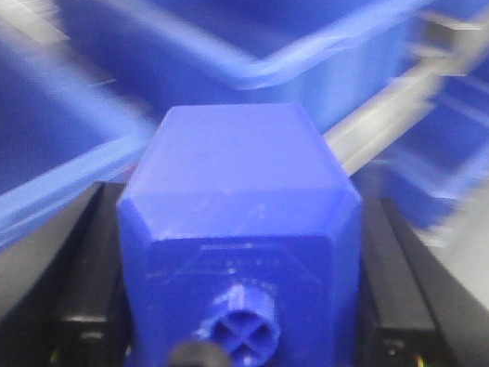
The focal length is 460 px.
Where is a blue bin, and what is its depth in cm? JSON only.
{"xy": [199, 11], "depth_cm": 85.4}
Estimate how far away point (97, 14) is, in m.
0.561
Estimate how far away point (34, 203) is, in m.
0.274
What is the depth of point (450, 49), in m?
0.755
